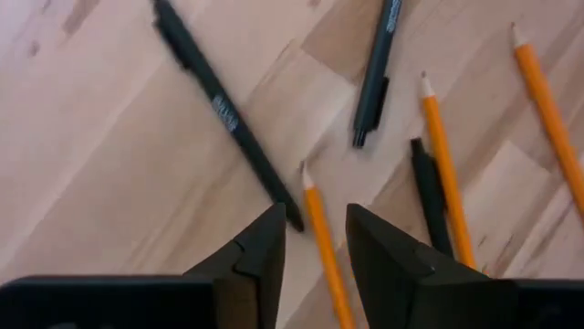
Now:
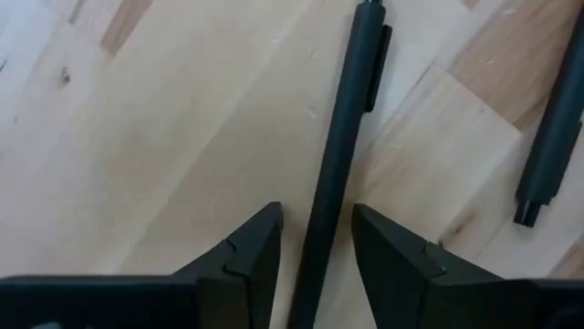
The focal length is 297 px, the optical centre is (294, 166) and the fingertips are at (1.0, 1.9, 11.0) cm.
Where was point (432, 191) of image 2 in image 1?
[297, 127]
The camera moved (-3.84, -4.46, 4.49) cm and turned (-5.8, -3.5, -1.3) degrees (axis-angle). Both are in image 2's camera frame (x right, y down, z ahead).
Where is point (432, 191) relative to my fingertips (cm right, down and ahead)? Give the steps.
In image 1: (297, 127)
Lens distortion: small
With the camera's turn undone = (297, 127) rotated by (5.8, 3.5, 1.3) degrees = (317, 96)
Shift in x = 317 - 432 = -115 px
Pixels from centre = 317 - 294 = 23 px
Depth = (focal length × move right - pixels from centre × move ahead) / shift = (297 × (-3.84) - 23 × 4.49) / (-115) = (-1140.48 - 103.27) / (-115) = -1243.75 / (-115) = 10.8 cm
Right of the camera = (x - centre x) × depth / focal length = (432 - 294) × 10.8 / 297 = 5.0 cm
Down from the camera = (y - centre y) × depth / focal length = (191 - 166) × 10.8 / 297 = 0.9 cm
From the fingertips = (right, down, depth) - fingertips = (5.0, 0.9, 10.8) - (1.0, 1.9, 11.0) = (4.0, -1.0, -0.2) cm
Between the fingers? maybe
